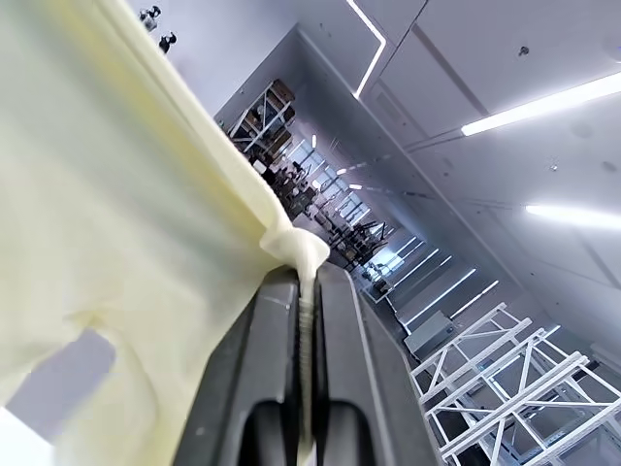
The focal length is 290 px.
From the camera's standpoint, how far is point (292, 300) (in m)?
0.071

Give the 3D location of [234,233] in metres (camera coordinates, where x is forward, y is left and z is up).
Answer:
(0.092, 0.024, 0.005)

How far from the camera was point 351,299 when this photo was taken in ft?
0.231

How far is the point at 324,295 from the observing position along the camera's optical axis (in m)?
0.071

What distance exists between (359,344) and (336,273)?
2.2 cm

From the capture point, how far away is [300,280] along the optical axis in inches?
3.08

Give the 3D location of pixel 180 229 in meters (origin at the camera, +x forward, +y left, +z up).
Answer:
(0.098, 0.043, 0.006)

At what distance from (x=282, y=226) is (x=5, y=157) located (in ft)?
0.374

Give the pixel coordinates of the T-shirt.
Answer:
[115, 194]

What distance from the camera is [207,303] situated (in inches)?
4.08

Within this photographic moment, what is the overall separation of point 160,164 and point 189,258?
32 mm

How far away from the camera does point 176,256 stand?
103mm

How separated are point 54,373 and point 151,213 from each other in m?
0.152

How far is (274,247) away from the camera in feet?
0.268

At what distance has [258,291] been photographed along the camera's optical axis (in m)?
0.074
